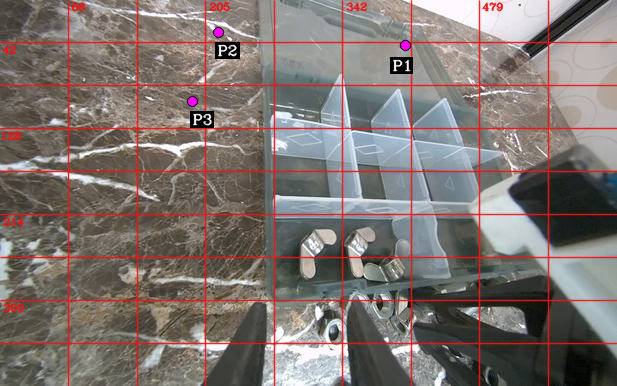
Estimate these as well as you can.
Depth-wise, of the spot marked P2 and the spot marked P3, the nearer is the spot marked P3.
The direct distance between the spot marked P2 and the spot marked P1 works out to 31.9 cm.
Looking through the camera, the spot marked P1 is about 39.1 cm away.
